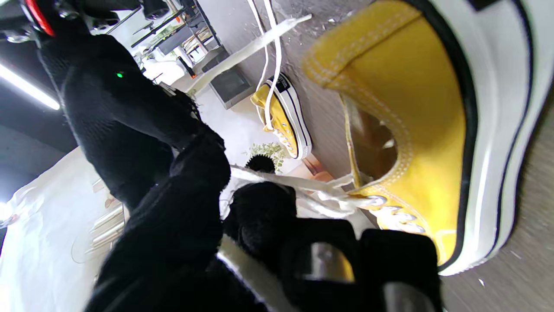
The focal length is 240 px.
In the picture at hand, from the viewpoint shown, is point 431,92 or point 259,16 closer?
point 431,92

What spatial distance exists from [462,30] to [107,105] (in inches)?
6.25

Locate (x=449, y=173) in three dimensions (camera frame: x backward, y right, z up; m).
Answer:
(-0.096, 0.074, -0.002)

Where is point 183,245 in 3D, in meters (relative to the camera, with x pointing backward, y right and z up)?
(-0.061, -0.022, -0.020)

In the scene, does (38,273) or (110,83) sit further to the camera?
(38,273)

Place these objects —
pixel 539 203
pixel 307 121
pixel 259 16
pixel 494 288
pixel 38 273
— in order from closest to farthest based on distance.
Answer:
pixel 539 203
pixel 494 288
pixel 259 16
pixel 307 121
pixel 38 273

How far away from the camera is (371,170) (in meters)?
0.117

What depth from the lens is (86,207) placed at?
0.765 m

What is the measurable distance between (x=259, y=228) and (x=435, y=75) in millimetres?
72

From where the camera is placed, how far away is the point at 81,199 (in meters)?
0.792

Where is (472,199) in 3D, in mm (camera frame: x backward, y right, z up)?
(-103, 90, -14)

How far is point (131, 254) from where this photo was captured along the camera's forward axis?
0.182 feet

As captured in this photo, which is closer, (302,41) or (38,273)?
(302,41)

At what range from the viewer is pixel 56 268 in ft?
2.223

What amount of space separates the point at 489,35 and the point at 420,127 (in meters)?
0.031

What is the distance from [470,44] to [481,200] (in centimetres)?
7.0

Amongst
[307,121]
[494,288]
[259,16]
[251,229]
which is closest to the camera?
[251,229]

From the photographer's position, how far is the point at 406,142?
0.295ft

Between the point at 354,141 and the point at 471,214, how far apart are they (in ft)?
0.208

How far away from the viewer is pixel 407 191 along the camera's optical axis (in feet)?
0.362

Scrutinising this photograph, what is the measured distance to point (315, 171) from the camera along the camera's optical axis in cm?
53.8

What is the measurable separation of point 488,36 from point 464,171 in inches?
1.97

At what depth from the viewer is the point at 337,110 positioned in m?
0.261
